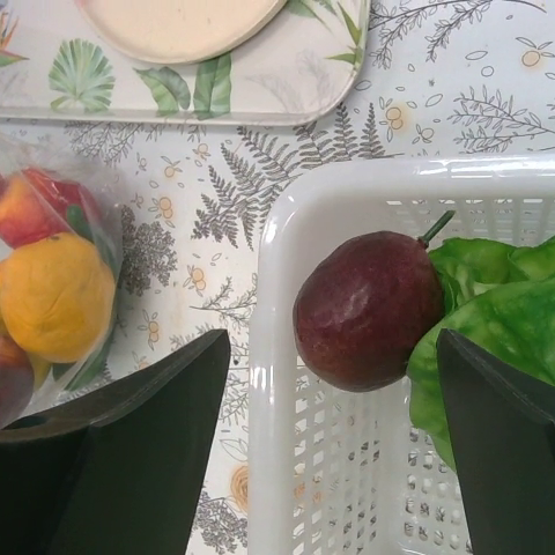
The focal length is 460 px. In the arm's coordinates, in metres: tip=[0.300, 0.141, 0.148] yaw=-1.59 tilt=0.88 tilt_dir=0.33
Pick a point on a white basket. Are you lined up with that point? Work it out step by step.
White basket: at (349, 480)
Where the gripper would land if it went straight down: (347, 333)
Error right in the picture: about -0.027 m
Error up in the picture: about -0.096 m
Picture right, in the arm's axes = (cos(yaw), sin(yaw)) = (cos(-1.59), sin(-1.59)) = (-0.019, -1.000)
Picture up, in the arm's axes = (-sin(yaw), cos(yaw)) = (1.000, -0.019)
Move = error right * picture right + error up * picture up = -0.027 * (-0.019, -1.000) + (-0.096) * (1.000, -0.019) = (-0.095, 0.029) m
Goal = tip + move = (0.300, 0.141) + (-0.095, 0.029) = (0.205, 0.170) m
Distance to move = sqrt((-0.095)^2 + 0.029^2) = 0.099 m
Lined up (within 0.02 m)? 0.099 >= 0.02, so no
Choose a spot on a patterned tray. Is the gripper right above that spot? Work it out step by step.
Patterned tray: at (43, 66)
Where the gripper would land if it went straight down: (347, 333)
Error right in the picture: about -0.308 m
Error up in the picture: about 0.180 m
Picture right, in the arm's axes = (cos(yaw), sin(yaw)) = (cos(-1.59), sin(-1.59)) = (-0.019, -1.000)
Picture up, in the arm's axes = (-sin(yaw), cos(yaw)) = (1.000, -0.019)
Move = error right * picture right + error up * picture up = -0.308 * (-0.019, -1.000) + 0.180 * (1.000, -0.019) = (0.186, 0.305) m
Goal = tip + move = (0.300, 0.141) + (0.186, 0.305) = (0.486, 0.446) m
Distance to move = sqrt(0.186^2 + 0.305^2) = 0.357 m
Lined up (within 0.02 m)? 0.357 >= 0.02, so no
